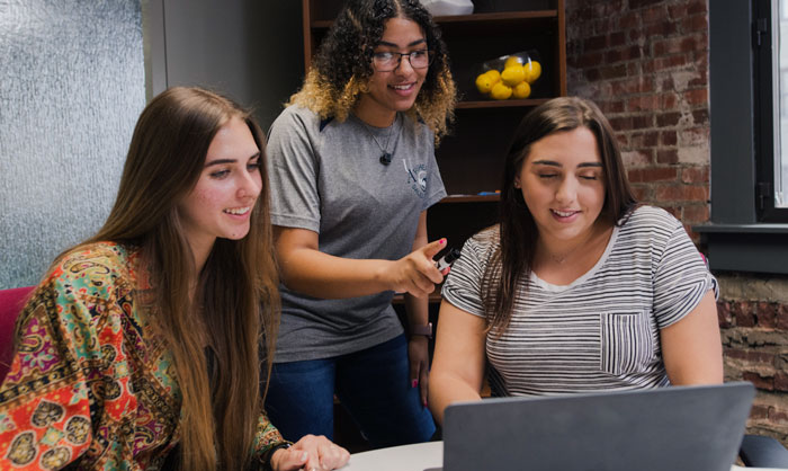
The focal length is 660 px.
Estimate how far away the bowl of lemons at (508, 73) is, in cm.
261.1
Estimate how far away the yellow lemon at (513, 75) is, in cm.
258.0
